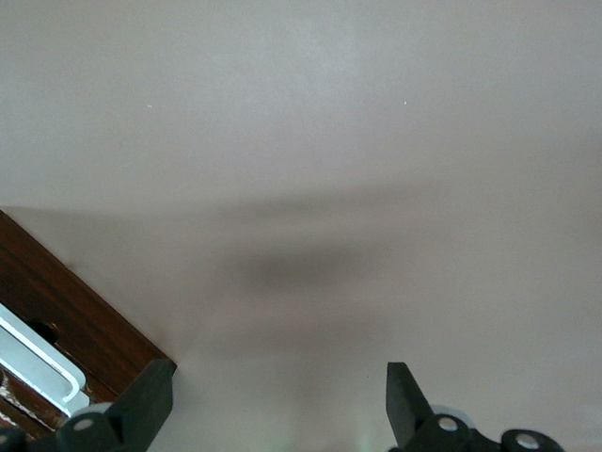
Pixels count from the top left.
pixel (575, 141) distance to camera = 48.8 cm
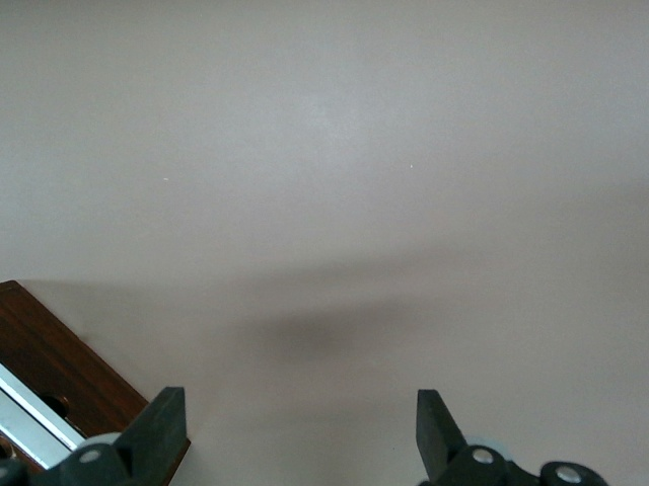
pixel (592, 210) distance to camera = 53.8 cm
